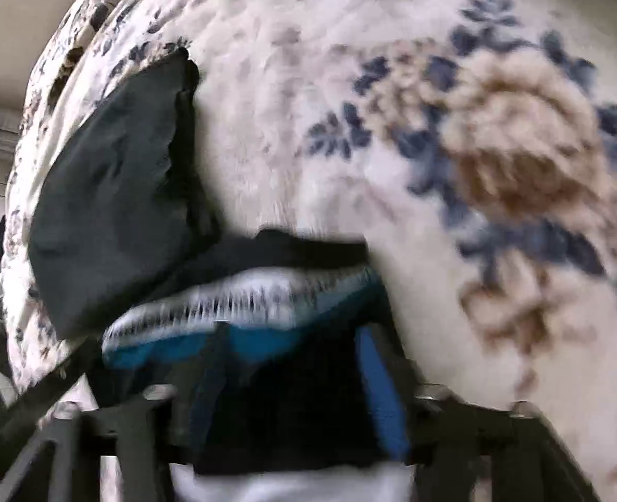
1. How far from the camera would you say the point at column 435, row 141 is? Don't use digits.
one hundred fifty-five millimetres
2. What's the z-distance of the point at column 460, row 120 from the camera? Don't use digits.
one hundred forty-eight millimetres
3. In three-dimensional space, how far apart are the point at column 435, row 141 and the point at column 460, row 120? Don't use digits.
nineteen millimetres
